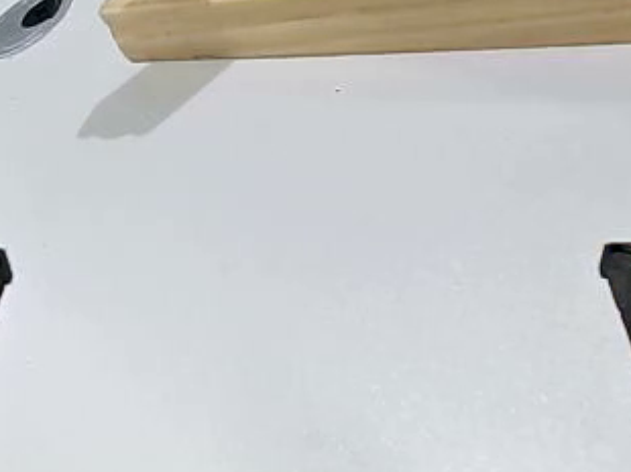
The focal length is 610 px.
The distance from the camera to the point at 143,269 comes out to 8.0 inches.
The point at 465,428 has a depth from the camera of 5.1 inches.
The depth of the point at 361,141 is 7.8 inches.
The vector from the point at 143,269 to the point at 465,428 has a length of 4.7 inches.
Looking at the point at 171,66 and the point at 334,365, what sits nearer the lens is the point at 334,365.
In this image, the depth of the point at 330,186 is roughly 7.5 inches.
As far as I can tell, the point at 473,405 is 5.2 inches from the camera.
